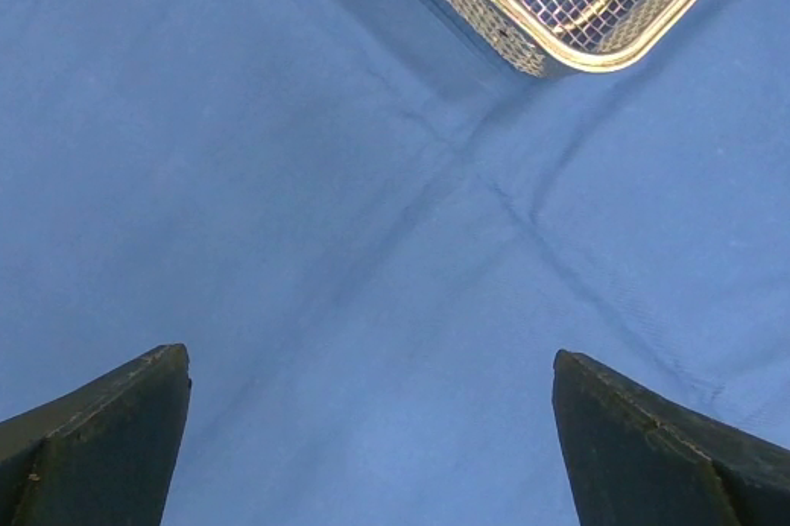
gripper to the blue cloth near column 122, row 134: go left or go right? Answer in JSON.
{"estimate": "left"}
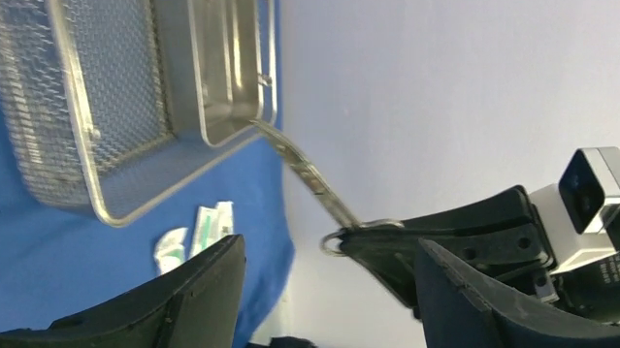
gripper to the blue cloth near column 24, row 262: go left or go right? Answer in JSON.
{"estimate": "left"}
